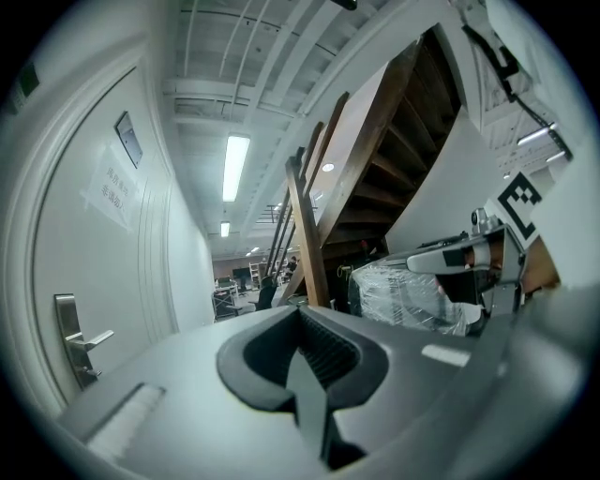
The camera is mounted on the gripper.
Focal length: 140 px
Q: Work out how far the spot at (380,158) is from the camera's viewpoint.
A: 78.7 cm
Q: The spot at (379,247) and the spot at (367,314): which one is nearer to the camera?
A: the spot at (367,314)
Q: Give the depth of the spot at (245,264) relative to the camera.
A: 351.9 cm
